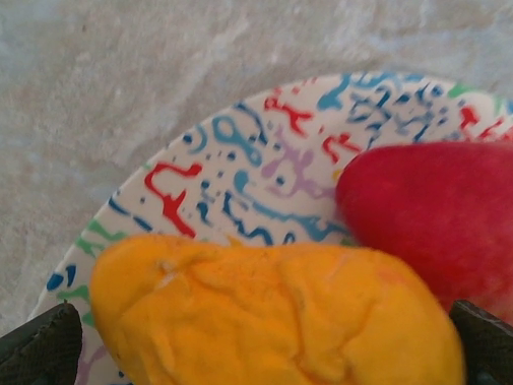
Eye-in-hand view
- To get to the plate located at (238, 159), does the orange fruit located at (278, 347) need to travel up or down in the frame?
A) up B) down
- A
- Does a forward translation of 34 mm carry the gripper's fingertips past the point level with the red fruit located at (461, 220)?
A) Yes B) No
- A
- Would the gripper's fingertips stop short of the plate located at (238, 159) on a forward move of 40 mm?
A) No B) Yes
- B
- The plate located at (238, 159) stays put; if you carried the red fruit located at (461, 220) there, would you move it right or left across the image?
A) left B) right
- A
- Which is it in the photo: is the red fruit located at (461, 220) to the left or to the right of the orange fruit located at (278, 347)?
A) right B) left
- A
